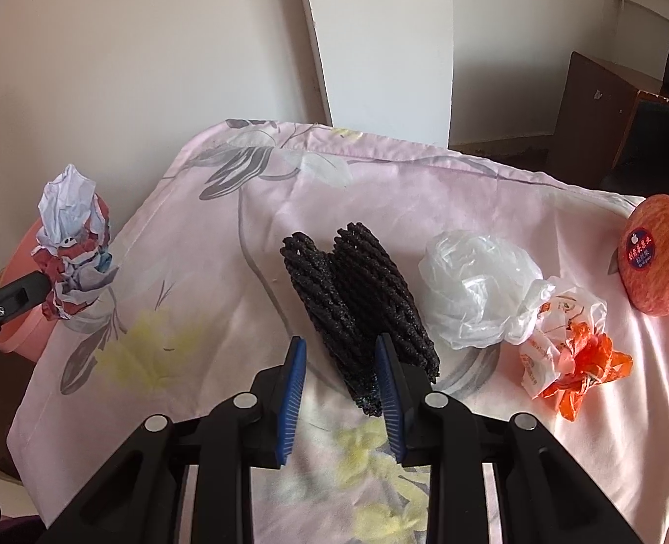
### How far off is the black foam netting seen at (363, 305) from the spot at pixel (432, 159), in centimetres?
15.0 centimetres.

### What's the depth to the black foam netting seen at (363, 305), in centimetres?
13.7 centimetres.

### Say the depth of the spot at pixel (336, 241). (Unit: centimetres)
16.5 centimetres.

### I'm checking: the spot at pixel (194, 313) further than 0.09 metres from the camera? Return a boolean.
True

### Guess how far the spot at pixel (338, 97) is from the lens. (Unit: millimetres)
503 millimetres.

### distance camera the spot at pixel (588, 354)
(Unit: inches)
3.8 inches.

